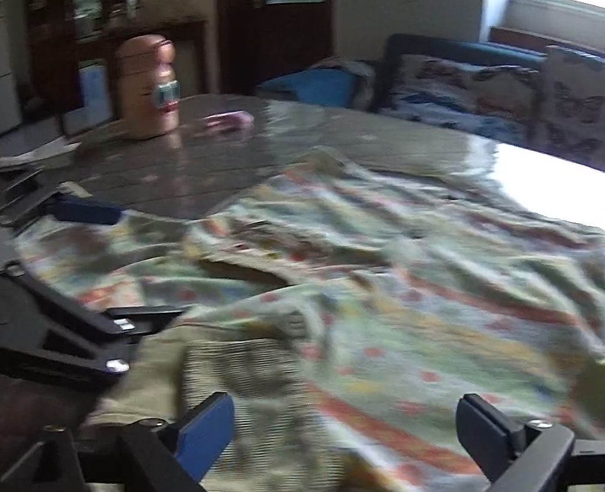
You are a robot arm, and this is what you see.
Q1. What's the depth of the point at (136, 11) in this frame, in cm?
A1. 282.2 cm

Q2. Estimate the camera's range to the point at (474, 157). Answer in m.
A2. 0.529 m

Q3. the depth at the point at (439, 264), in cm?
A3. 32.3 cm

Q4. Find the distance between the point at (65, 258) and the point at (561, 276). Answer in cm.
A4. 40.0 cm

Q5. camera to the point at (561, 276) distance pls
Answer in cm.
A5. 29.2 cm

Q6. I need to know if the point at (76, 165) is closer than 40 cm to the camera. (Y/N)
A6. N

